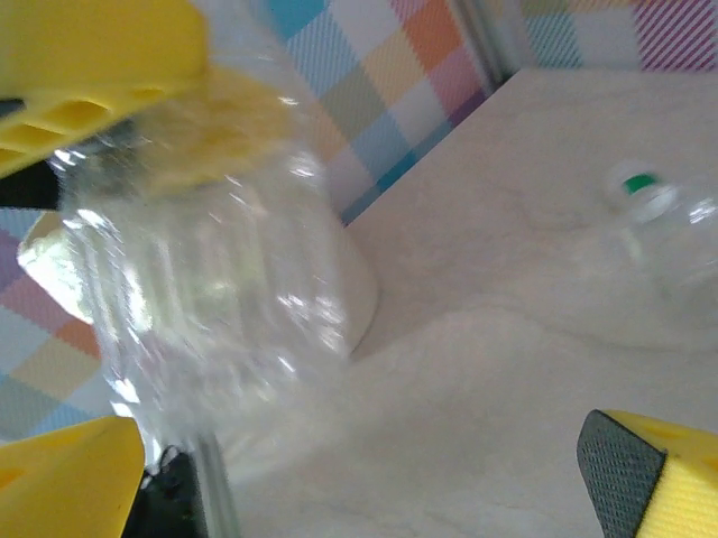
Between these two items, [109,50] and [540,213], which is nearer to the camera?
[109,50]

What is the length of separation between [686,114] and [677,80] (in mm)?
71

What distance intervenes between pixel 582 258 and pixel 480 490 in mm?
233

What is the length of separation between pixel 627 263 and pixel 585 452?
36.0cm

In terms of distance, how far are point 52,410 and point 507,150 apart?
77.9cm

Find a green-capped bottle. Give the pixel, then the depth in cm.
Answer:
(656, 219), 40.0 cm

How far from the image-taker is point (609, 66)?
58.7 centimetres

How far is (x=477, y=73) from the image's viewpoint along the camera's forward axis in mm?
766

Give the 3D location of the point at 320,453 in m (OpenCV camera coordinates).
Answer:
(-0.034, 0.185, 0.444)

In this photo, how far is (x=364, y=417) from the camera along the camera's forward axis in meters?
0.442

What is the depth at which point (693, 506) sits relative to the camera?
6.3 cm

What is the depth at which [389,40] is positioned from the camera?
67.7 cm

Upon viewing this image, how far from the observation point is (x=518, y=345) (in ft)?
1.305

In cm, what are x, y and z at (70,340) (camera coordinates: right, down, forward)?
(-41.9, 10.3, 64.6)

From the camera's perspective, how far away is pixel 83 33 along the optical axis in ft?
0.262

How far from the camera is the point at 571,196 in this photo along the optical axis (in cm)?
47.6

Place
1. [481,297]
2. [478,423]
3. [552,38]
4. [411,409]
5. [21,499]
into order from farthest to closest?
[552,38]
[481,297]
[411,409]
[478,423]
[21,499]

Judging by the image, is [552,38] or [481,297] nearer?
[481,297]
